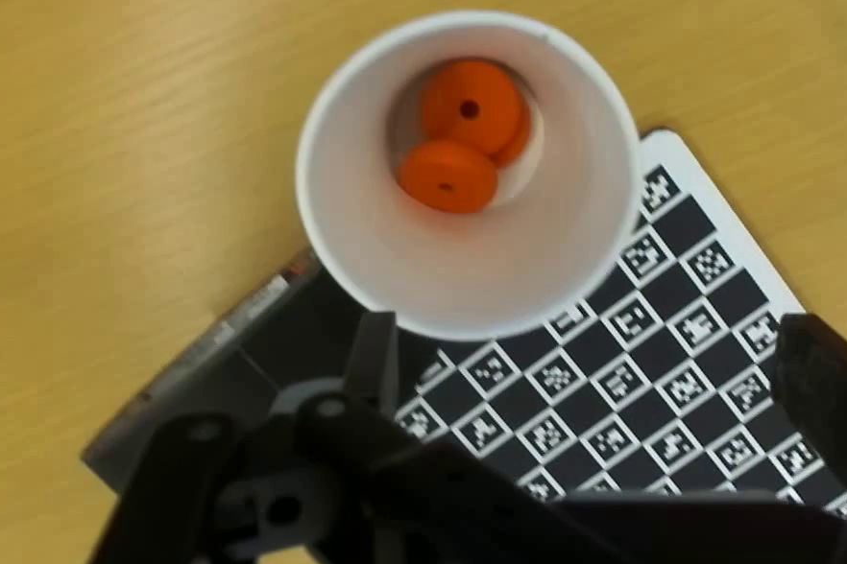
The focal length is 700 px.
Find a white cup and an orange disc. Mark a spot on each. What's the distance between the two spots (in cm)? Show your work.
White cup: at (475, 275), depth ≈ 22.5 cm
Orange disc: at (449, 179), depth ≈ 25.7 cm
Offset in the image plane ≈ 3.5 cm
Depth offset = 25.7 − 22.5 = 3.2 cm
Total distance = √(offset in the image plane² + depth offset²) = √(3.5² + 3.2²) = 4.7 cm
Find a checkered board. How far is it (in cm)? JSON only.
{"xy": [608, 402], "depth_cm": 30.3}
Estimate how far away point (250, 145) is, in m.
0.287
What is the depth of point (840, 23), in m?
0.269
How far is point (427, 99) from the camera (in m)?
0.264
